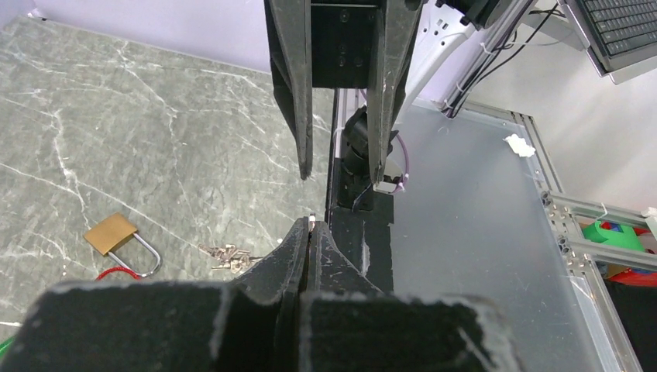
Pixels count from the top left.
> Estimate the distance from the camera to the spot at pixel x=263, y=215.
586 millimetres
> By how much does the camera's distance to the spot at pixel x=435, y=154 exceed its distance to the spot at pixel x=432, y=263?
171 millimetres
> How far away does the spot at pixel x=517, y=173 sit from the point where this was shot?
819 millimetres
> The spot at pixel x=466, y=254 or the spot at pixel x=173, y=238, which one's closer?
the spot at pixel x=173, y=238
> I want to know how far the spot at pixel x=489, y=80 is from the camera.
1002 millimetres
